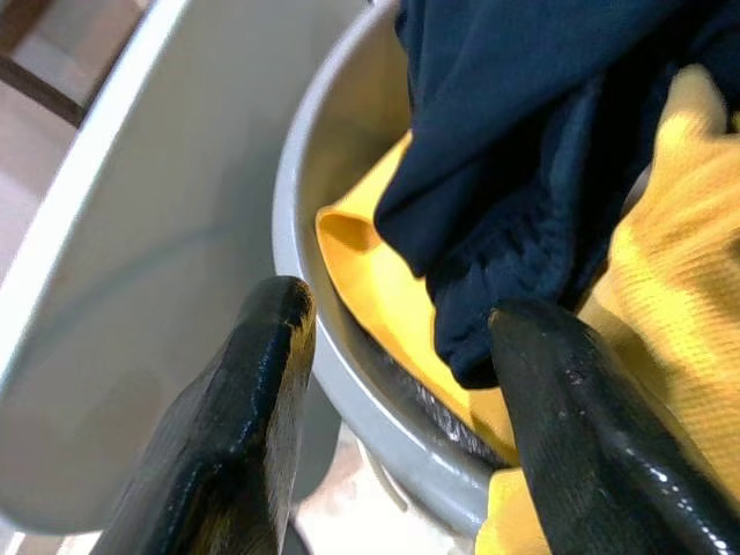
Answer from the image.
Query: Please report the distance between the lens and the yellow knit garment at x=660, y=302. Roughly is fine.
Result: Its depth is about 8 cm.
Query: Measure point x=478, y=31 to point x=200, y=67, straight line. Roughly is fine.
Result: 15 cm or so.
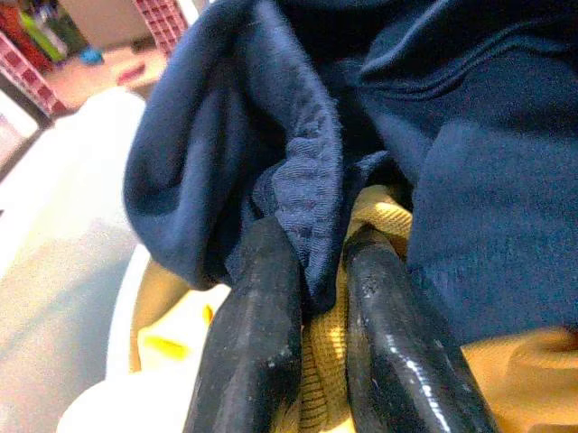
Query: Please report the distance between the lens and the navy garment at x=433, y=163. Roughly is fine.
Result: Its depth is about 8 cm.
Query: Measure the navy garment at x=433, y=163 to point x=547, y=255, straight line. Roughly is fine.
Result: 3 cm or so.
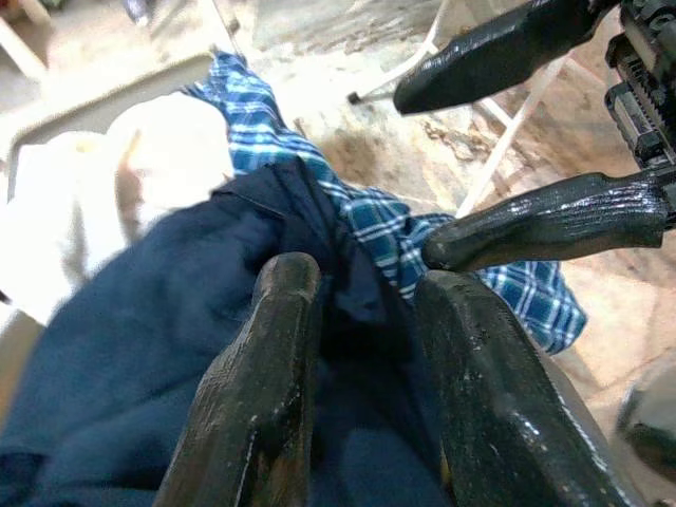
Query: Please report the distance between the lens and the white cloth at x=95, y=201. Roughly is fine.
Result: Its depth is about 22 cm.
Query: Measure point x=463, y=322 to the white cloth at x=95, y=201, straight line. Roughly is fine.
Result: 21 cm or so.
